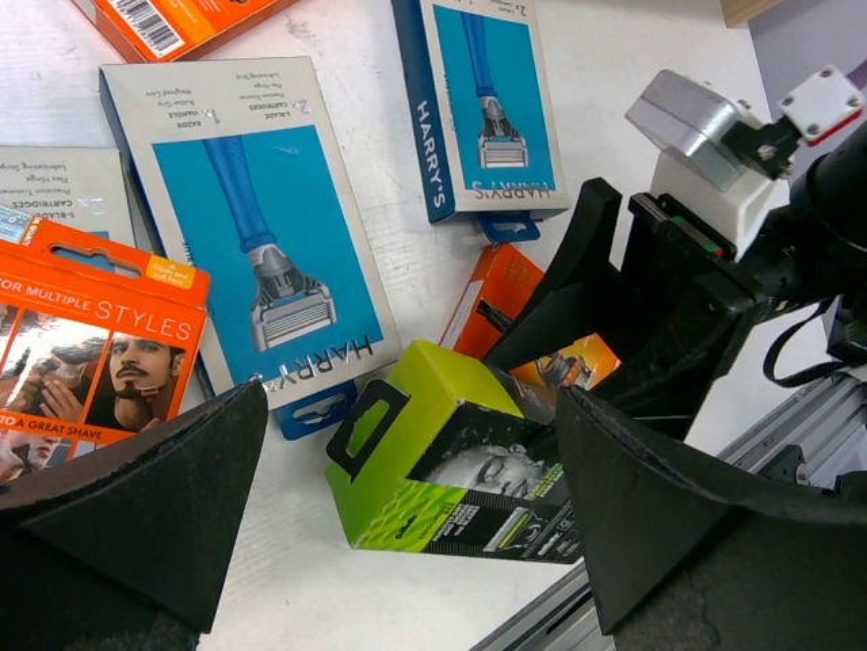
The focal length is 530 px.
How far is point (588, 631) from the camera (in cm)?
43.3
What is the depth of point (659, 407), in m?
0.261
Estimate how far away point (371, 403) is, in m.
0.272
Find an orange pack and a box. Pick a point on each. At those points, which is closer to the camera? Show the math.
Orange pack: pixel (100, 335), depth ~ 22.1 cm
Box: pixel (230, 148), depth ~ 28.4 cm
Depths: 22.1 < 28.4
Answer: orange pack
